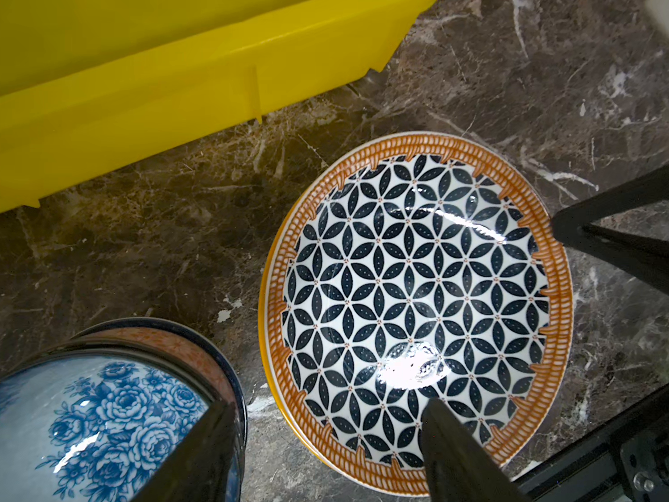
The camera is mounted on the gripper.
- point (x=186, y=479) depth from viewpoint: 0.065 m.
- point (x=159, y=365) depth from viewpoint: 0.124 m.
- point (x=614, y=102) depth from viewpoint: 0.284 m.
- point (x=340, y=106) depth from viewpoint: 0.235 m.
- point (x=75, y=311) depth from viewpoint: 0.199 m.
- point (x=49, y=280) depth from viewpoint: 0.196 m.
